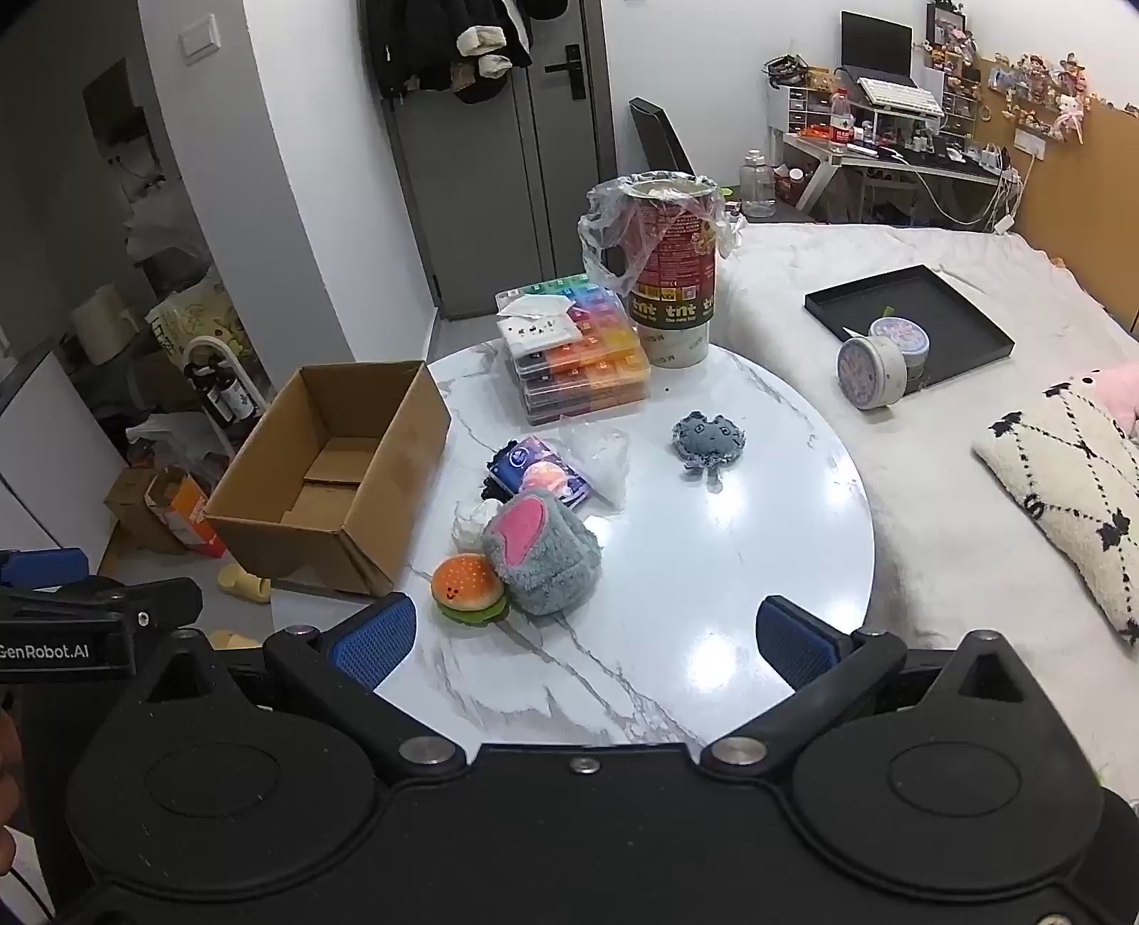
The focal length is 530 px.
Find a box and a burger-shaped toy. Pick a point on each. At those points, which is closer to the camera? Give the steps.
Box: at (318, 502), depth ≈ 49.0 cm
Burger-shaped toy: at (468, 592), depth ≈ 37.7 cm
Compare the depths: 37.7 < 49.0
Closer: burger-shaped toy
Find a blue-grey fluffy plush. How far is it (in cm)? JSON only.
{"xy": [559, 566], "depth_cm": 35.3}
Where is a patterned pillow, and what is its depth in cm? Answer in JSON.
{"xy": [1041, 467], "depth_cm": 66.7}
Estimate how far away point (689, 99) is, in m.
1.56
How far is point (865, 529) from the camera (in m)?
0.41
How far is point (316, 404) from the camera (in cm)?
52.2
